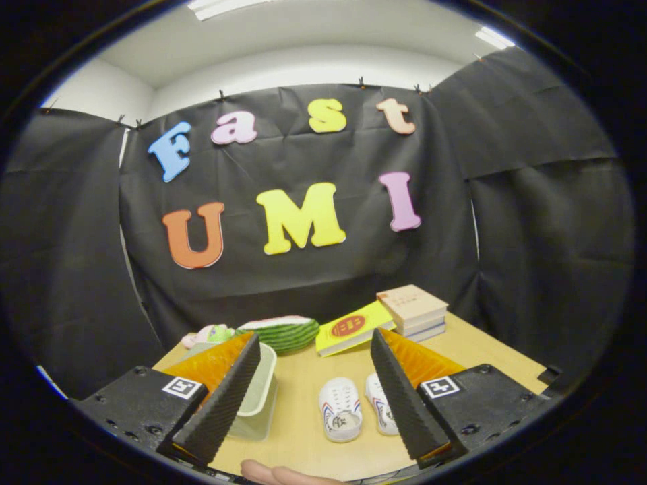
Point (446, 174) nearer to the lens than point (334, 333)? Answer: nope
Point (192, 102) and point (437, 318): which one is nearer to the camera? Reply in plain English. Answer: Should be point (437, 318).
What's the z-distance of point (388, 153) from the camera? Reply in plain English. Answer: That's 0.967 metres.
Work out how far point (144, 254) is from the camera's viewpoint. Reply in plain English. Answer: About 0.826 metres.
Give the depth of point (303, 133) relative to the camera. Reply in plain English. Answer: I'd say 0.930 metres.
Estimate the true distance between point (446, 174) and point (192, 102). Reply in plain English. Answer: My estimate is 1.623 metres.
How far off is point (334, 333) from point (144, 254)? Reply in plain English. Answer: About 1.007 metres apart.
